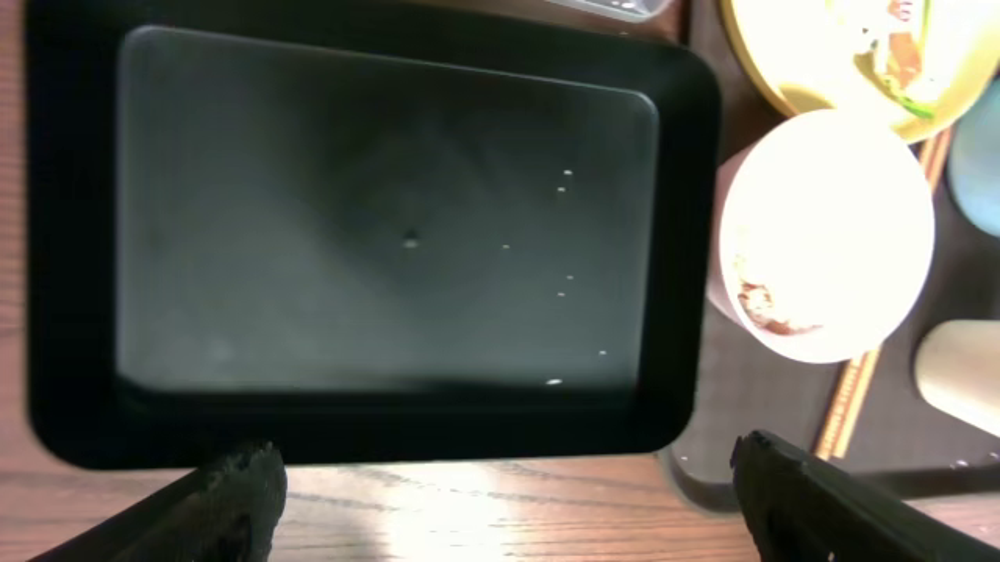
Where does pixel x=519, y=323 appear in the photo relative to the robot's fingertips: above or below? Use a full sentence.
In the photo, pixel x=519, y=323 is above the robot's fingertips.

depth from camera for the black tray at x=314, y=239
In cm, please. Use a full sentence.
From the look of it, the black tray at x=314, y=239 is 23.2 cm from the camera.

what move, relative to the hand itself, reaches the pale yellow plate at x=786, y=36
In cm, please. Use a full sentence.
The gripper-frame move from the fingertips to the pale yellow plate is 15.4 cm to the right, 7.2 cm up and 23.3 cm forward.

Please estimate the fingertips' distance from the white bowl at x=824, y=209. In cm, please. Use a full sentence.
The white bowl lies roughly 26.0 cm from the fingertips.

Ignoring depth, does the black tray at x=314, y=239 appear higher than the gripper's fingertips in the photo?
Yes.

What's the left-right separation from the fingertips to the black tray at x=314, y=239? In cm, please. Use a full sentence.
With respect to the gripper tips, the lateral displacement of the black tray at x=314, y=239 is 8.6 cm to the left.

